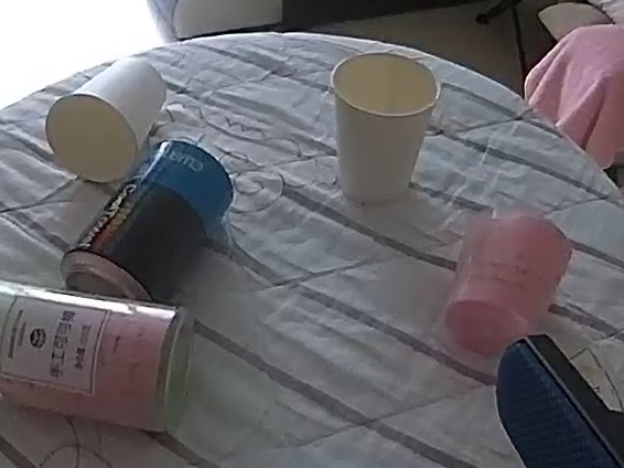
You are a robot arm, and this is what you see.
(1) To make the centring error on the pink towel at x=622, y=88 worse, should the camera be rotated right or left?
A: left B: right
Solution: A
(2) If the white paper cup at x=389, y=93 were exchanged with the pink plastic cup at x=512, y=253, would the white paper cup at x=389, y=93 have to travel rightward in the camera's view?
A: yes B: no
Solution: A
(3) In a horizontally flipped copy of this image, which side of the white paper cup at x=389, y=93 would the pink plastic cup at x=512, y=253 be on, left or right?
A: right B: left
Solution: B
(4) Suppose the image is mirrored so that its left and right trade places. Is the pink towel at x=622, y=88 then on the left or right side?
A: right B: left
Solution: B
